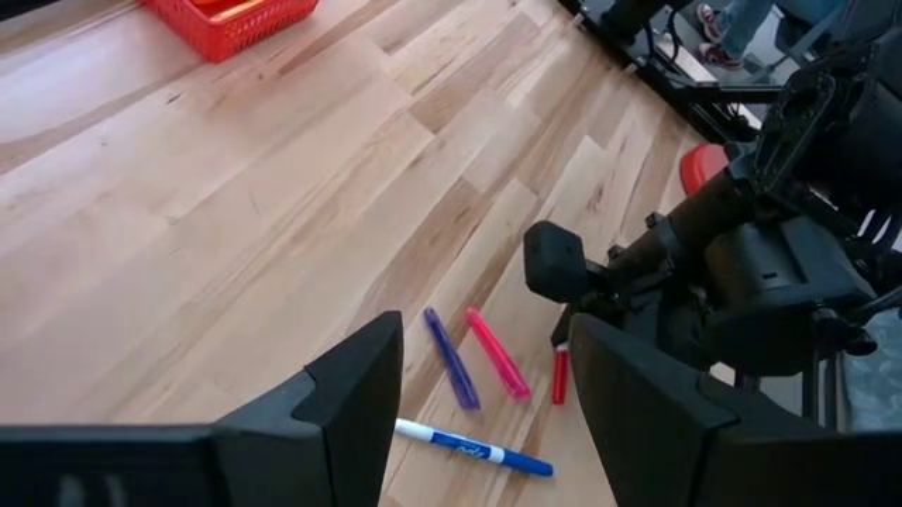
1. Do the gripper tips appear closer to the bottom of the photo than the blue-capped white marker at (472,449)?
no
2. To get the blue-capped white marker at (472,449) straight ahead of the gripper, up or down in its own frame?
down
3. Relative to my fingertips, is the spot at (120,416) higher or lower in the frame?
lower
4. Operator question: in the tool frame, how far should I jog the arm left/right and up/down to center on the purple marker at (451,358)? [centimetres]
left 1.3cm, down 14.4cm
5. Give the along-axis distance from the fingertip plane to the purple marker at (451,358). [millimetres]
~218mm
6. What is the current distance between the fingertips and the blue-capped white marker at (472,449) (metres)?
~0.263m
